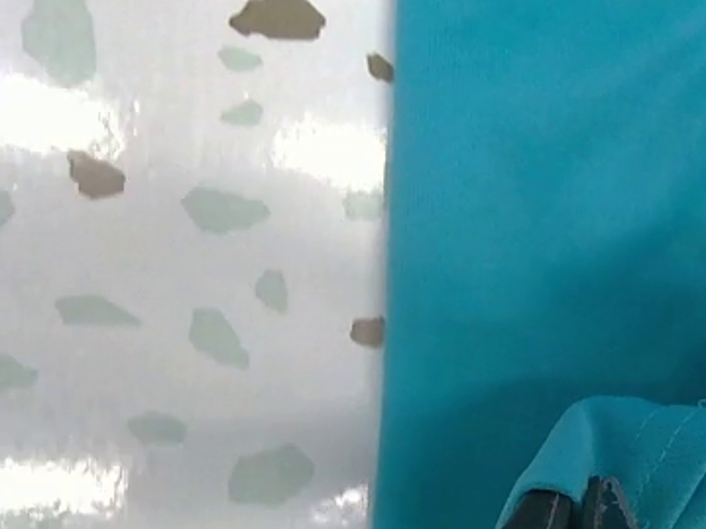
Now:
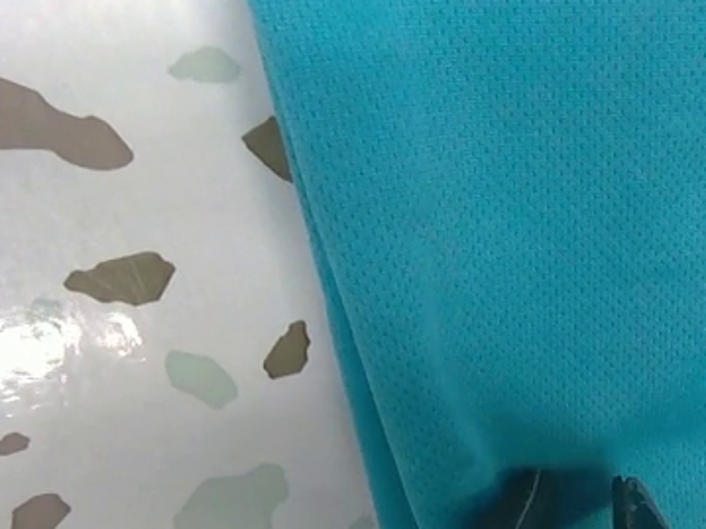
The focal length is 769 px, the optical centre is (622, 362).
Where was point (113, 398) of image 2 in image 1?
out of view
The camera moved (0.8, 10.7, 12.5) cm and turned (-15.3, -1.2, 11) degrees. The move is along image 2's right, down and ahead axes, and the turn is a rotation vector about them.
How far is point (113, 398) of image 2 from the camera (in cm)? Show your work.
Match in image 1: out of view, so can't triangulate
Estimated depth: about 11.5 cm
